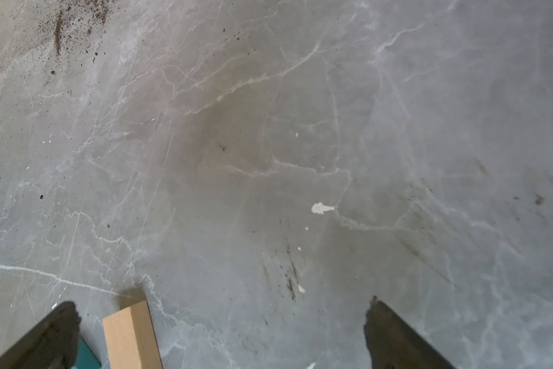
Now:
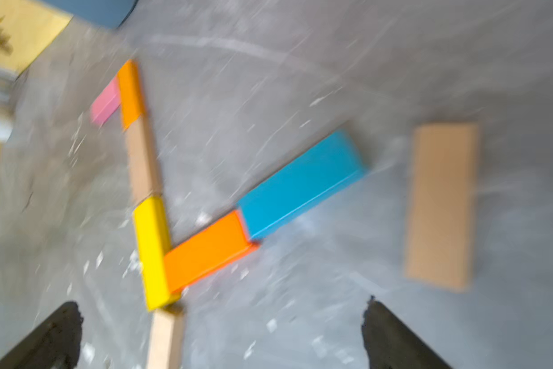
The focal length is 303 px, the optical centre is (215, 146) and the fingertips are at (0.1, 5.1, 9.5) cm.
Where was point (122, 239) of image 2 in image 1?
out of view
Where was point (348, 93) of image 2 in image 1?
[69, 290]
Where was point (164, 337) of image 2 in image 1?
out of view
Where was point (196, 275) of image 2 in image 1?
out of view
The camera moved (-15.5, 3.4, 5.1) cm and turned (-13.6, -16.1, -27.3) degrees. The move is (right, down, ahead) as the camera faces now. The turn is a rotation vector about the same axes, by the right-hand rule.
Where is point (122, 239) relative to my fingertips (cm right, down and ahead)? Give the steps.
Same point in image 1: out of view, so can't triangulate
Estimated depth ≈ 33.4 cm
Right of the camera ≈ -10.3 cm
Down from the camera ≈ 9.5 cm
Offset = (right, down, depth) - fingertips = (-10.3, 9.5, 33.4) - (0.1, 5.1, 9.5) = (-10.4, 4.4, 23.9) cm
Between the fingers? no
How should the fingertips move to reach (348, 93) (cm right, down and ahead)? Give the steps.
Same point in image 1: (69, 290)
Lens distortion: small
Corrected for the turn = (69, 290) rotated by (13.6, 16.1, 27.3) degrees = (140, 151)
Disparity in x = 140 - 348 = -208 px
Pixels from centre = 140 - 215 = -75 px
Depth = (focal length · move right - pixels from centre · move ahead) / disparity = (303 · (-15.5) - (-75) · 5.1) / (-208) = (-4696.5 - (-382.5)) / (-208) = -4314 / (-208) = 20.7 cm
Right of the camera = (x - centre x) · depth / focal length = (348 - 215) · 20.7 / 303 = 9.1 cm
Down from the camera = (y - centre y) · depth / focal length = (93 - 146) · 20.7 / 303 = -3.6 cm
Offset = (right, down, depth) - fingertips = (9.1, -3.6, 20.7) - (0.1, 5.1, 9.5) = (9.0, -8.7, 11.2) cm
Between the fingers? no
